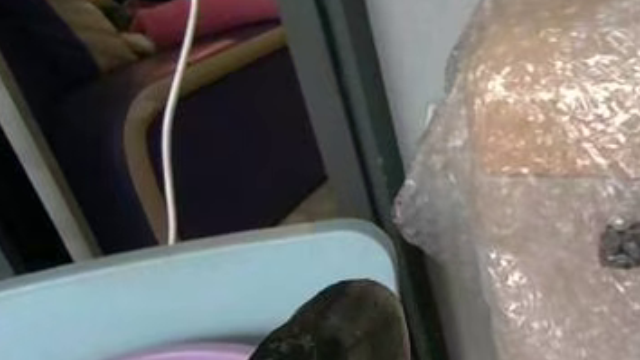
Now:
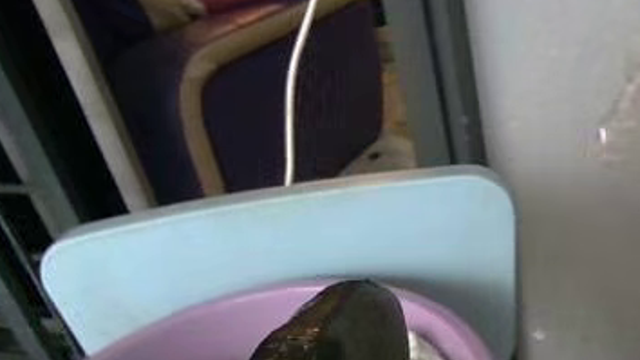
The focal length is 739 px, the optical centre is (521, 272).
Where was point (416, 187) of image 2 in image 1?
[291, 245]
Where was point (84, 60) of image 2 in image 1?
[14, 107]
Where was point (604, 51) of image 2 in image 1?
hidden
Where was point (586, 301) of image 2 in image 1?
hidden
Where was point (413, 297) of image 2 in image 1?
out of view
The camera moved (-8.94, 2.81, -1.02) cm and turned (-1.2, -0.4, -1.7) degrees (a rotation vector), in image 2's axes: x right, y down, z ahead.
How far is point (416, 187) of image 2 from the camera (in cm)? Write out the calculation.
In image 1: (291, 245)
Lens distortion: small
Without the rotation = (291, 245) rotated by (1.2, 0.4, 1.7) degrees = (298, 223)
Disparity in x = 298 - 416 = -118 px
Pixels from centre = 298 - 521 = -223 px
Depth = (focal length × move right - pixels from centre × move ahead) / disparity = (739 × (-8.94) - (-223) × (-1.02)) / (-118) = (-6606.66 - 227.46) / (-118) = -6834.12 / (-118) = 57.9 cm
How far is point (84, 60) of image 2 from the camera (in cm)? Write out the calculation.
In image 1: (14, 107)
Lens distortion: small
Without the rotation = (14, 107) rotated by (1.2, 0.4, 1.7) degrees = (24, 77)
Disparity in x = 24 - 84 = -60 px
Pixels from centre = 24 - 521 = -497 px
Depth = (focal length × move right - pixels from centre × move ahead) / disparity = (739 × (-8.94) - (-497) × (-1.02)) / (-60) = (-6606.66 - 506.94) / (-60) = -7113.6 / (-60) = 118.6 cm
